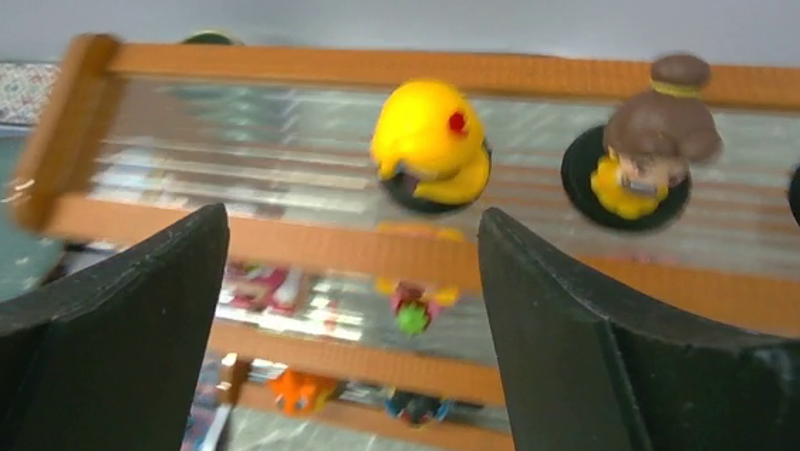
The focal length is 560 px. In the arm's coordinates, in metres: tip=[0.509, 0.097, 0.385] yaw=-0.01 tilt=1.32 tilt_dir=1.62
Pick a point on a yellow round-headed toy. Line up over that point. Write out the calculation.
Yellow round-headed toy: pixel (429, 145)
Where the gripper would land: (397, 280)
Offset right in the picture ≈ 0.020 m
Offset up in the picture ≈ 0.030 m
Picture right, in the arm's axes = (cos(yaw), sin(yaw)) = (cos(-0.01), sin(-0.01)) = (1.000, -0.010)
Picture up, in the arm's axes = (-sin(yaw), cos(yaw)) = (0.010, 1.000)
Move = offset right × picture right + offset up × picture up = 0.020 × (1.000, -0.010) + 0.030 × (0.010, 1.000) = (0.020, 0.030) m
Goal = tip + move = (0.509, 0.097) + (0.020, 0.030) = (0.529, 0.127) m
Length of the move = √(0.020² + 0.030²) = 0.036 m
Already lined up (within 0.02 m)? 0.036 ≥ 0.02, so no
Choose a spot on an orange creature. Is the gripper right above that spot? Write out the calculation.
Orange creature: pixel (303, 393)
Where the gripper would land: (397, 280)
Offset right in the picture ≈ -0.107 m
Offset up in the picture ≈ -0.035 m
Picture right, in the arm's axes = (cos(yaw), sin(yaw)) = (cos(-0.01), sin(-0.01)) = (1.000, -0.010)
Picture up, in the arm's axes = (-sin(yaw), cos(yaw)) = (0.010, 1.000)
Move = offset right × picture right + offset up × picture up = -0.107 × (1.000, -0.010) + (-0.035) × (0.010, 1.000) = (-0.107, -0.034) m
Goal = tip + move = (0.509, 0.097) + (-0.107, -0.034) = (0.402, 0.063) m
Length of the move = √((-0.107)² + (-0.034)²) = 0.112 m
Lined up (within 0.02 m)? 0.112 ≥ 0.02, so no
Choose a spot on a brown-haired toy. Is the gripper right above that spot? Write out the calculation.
Brown-haired toy: pixel (624, 170)
Where the gripper would land: (397, 280)
Offset right in the picture ≈ 0.082 m
Offset up in the picture ≈ 0.027 m
Picture right, in the arm's axes = (cos(yaw), sin(yaw)) = (cos(-0.01), sin(-0.01)) = (1.000, -0.010)
Picture up, in the arm's axes = (-sin(yaw), cos(yaw)) = (0.010, 1.000)
Move = offset right × picture right + offset up × picture up = 0.082 × (1.000, -0.010) + 0.027 × (0.010, 1.000) = (0.082, 0.026) m
Goal = tip + move = (0.509, 0.097) + (0.082, 0.026) = (0.591, 0.123) m
Length of the move = √(0.082² + 0.026²) = 0.086 m
Lined up (within 0.02 m)? 0.086 ≥ 0.02, so no
